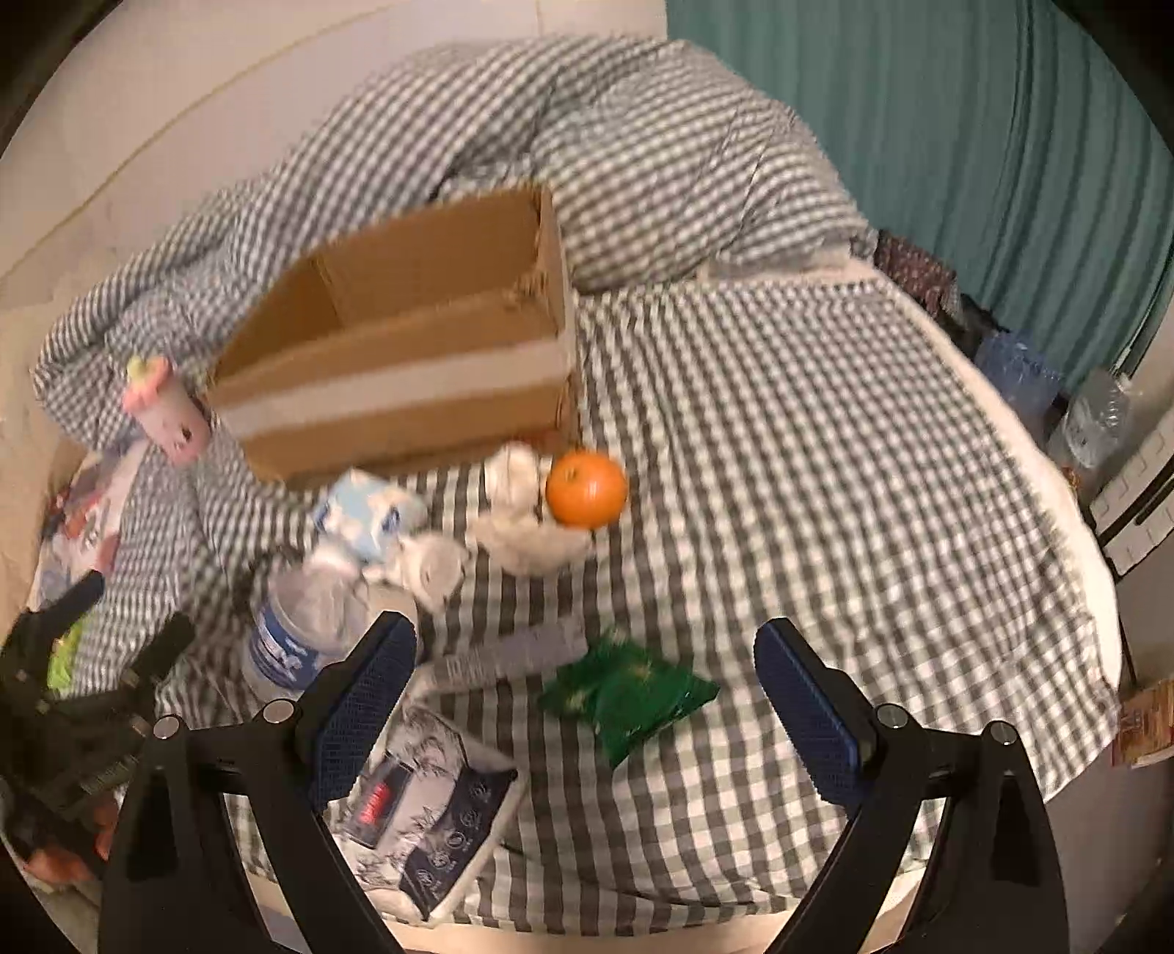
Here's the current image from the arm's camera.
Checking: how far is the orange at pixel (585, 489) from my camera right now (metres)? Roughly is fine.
0.28m
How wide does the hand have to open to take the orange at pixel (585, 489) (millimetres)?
54mm
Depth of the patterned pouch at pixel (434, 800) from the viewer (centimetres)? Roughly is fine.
20cm
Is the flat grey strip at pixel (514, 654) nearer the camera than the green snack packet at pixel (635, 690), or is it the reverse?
the green snack packet
